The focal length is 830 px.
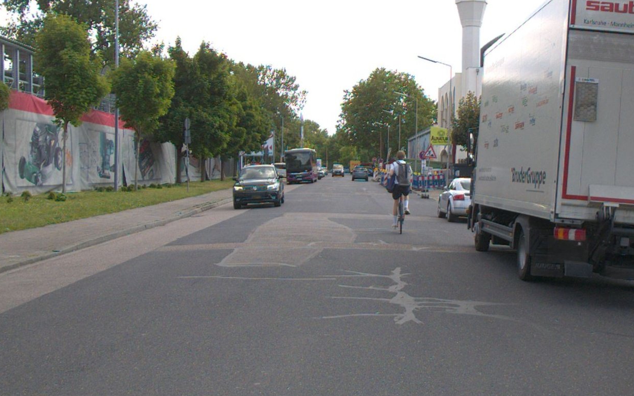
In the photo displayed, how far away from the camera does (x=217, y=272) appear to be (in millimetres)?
11979

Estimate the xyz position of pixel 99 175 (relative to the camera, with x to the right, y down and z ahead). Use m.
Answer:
(-11.20, -1.09, 43.41)

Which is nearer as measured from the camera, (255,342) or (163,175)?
(255,342)

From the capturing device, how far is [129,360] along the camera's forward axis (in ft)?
21.9

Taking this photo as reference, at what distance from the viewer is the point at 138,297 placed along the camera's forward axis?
9.96m

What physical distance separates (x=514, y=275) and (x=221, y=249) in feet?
18.4

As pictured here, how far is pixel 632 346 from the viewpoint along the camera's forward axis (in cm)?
734

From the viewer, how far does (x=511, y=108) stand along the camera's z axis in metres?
12.8

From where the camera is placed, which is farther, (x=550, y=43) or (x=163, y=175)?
(x=163, y=175)

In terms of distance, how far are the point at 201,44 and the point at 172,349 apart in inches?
1880

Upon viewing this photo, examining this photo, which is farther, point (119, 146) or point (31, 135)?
point (119, 146)

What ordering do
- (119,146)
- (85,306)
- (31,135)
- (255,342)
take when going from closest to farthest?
(255,342)
(85,306)
(31,135)
(119,146)

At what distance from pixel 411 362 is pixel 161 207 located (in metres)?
26.6

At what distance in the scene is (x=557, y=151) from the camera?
9727mm

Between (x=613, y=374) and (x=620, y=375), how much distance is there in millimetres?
55

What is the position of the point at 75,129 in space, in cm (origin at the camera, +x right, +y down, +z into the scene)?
(-1151, -315, 4019)

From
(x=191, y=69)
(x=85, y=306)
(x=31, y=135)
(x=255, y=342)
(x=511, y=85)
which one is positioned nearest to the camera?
(x=255, y=342)

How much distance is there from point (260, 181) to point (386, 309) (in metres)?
24.1

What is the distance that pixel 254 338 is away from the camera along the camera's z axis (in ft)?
24.0

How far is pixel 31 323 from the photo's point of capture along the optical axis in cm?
845

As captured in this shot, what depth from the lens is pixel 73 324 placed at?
26.9ft

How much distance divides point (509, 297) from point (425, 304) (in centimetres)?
124

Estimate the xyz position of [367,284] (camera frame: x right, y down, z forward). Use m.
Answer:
(0.66, 1.07, 10.76)
